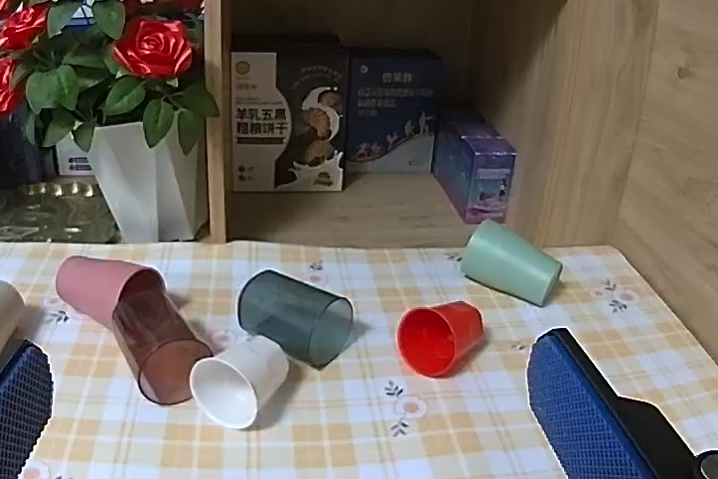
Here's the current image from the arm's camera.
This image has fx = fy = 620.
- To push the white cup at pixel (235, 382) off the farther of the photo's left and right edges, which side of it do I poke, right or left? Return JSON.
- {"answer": "left"}
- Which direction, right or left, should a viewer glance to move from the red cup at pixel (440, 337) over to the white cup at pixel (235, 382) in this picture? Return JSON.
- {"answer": "left"}
